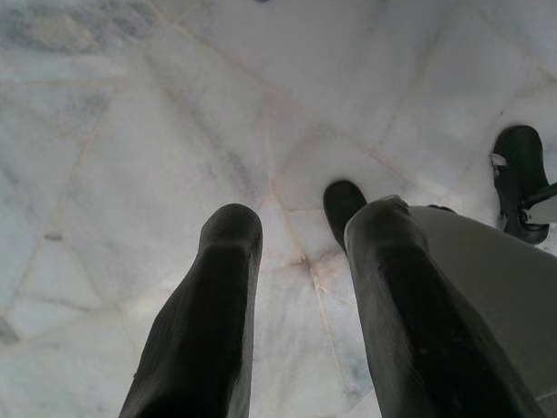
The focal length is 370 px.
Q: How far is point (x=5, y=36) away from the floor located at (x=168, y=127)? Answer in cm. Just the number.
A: 28
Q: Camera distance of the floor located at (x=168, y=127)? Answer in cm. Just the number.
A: 57
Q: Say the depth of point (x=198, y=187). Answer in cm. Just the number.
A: 59
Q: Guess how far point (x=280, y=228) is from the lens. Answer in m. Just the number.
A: 0.59
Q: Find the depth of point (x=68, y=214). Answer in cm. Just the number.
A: 61
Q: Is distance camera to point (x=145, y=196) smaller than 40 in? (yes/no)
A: Yes
